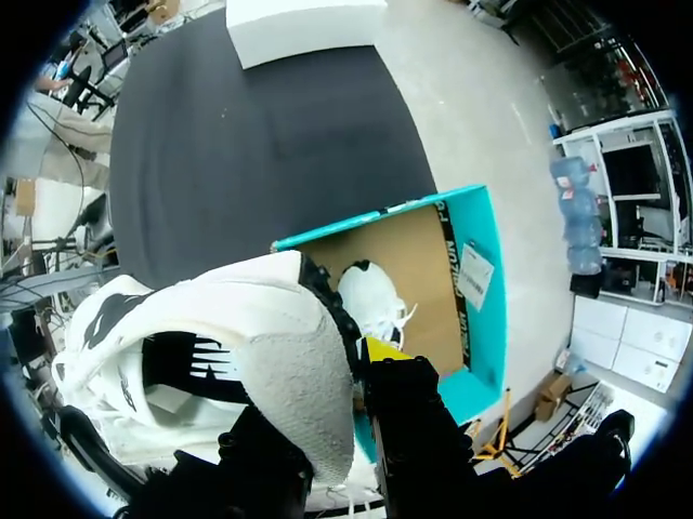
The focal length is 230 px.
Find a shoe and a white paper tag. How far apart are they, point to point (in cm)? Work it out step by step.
Shoe: pixel (371, 302), depth ~ 33.7 cm
White paper tag: pixel (474, 269), depth ~ 34.1 cm
Difference across the image ~ 18.1 cm
Depth difference = 34.1 - 33.7 = 0.4 cm
Straight-line distance = sqrt(difference across the image**2 + depth difference**2) = sqrt(18.1**2 + 0.4**2) = 18.1 cm
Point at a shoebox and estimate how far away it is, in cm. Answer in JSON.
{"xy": [436, 245], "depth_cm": 41.5}
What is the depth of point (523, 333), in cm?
144.0
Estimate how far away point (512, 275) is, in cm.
76.9
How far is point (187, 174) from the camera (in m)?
0.340
